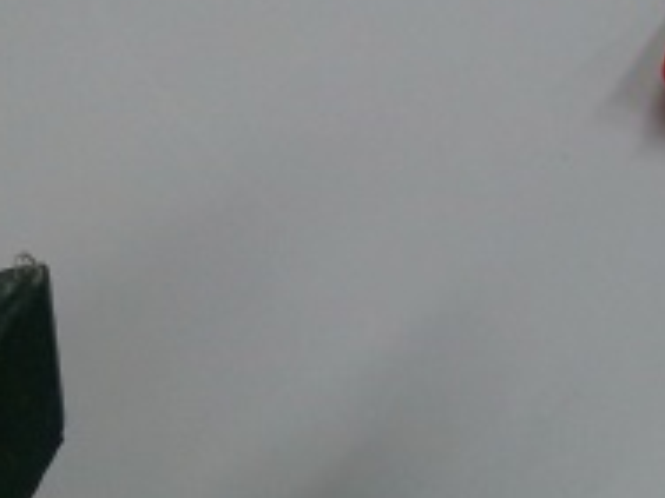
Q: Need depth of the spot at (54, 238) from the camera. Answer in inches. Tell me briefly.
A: It's roughly 7.9 inches from the lens.
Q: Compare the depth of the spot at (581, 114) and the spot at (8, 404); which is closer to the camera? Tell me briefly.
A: Closer: the spot at (8, 404)
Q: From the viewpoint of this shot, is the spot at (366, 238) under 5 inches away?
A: No.
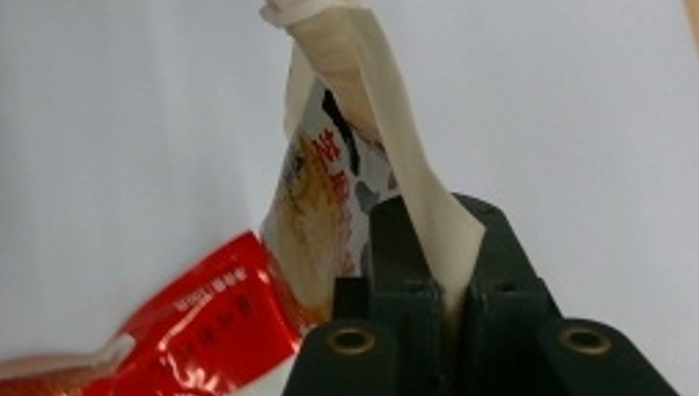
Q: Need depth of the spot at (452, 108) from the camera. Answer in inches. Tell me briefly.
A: It's roughly 14.4 inches from the lens.
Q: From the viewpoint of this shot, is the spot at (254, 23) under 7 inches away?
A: No.
